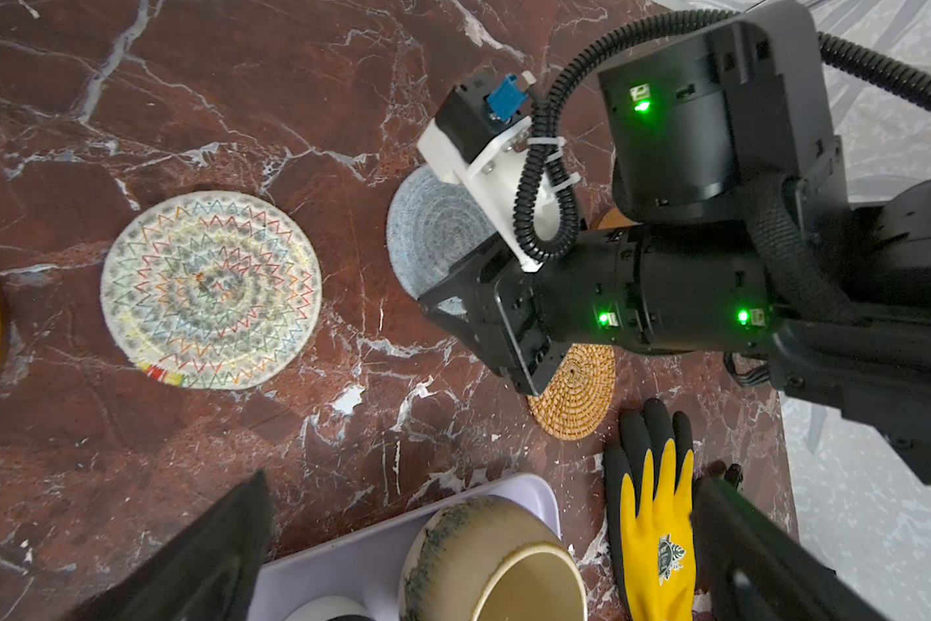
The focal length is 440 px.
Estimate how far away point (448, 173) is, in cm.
22.7
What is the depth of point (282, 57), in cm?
28.8
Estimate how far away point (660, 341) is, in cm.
19.8
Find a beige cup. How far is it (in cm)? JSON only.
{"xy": [489, 578], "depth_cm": 22.2}
